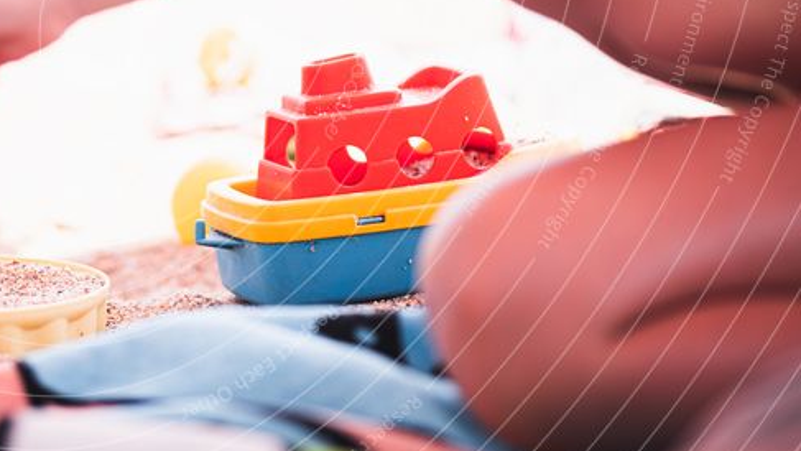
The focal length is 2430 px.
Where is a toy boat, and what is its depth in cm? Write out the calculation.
Pixel: (351, 183)
Opposite edges: (222, 278), (482, 81)
Size in the image = sqrt((482 - 222)**2 + (278 - 81)**2) = 326 px
Real size ~ 11.6 cm
Depth = focal length * real size / size in the image = 2430 * 11.6 / 326 = 86.5 cm
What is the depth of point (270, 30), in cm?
89.2
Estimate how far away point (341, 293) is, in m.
0.87
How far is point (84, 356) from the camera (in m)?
0.84
